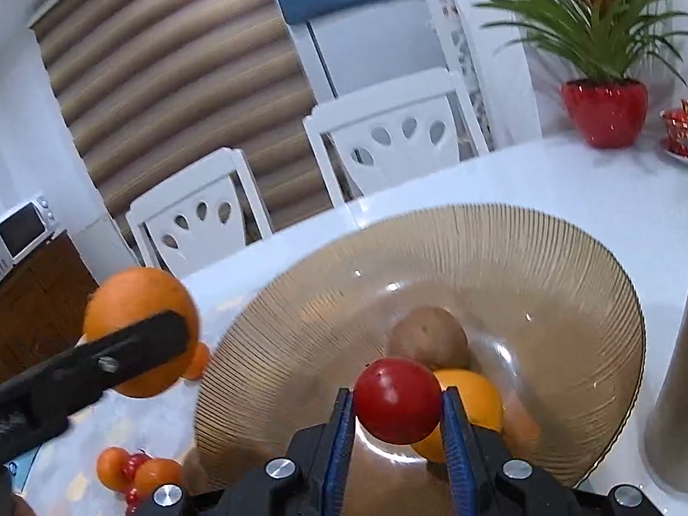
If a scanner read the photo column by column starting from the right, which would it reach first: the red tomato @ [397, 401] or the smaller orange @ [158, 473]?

the red tomato

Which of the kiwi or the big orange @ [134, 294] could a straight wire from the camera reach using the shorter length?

the big orange

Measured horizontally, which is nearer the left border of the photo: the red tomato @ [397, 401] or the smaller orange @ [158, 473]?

the smaller orange

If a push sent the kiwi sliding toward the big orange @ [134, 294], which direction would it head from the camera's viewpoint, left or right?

left

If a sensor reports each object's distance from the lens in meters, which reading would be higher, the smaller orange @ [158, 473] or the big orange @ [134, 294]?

the smaller orange

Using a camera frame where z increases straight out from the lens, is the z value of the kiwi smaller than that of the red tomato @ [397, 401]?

no

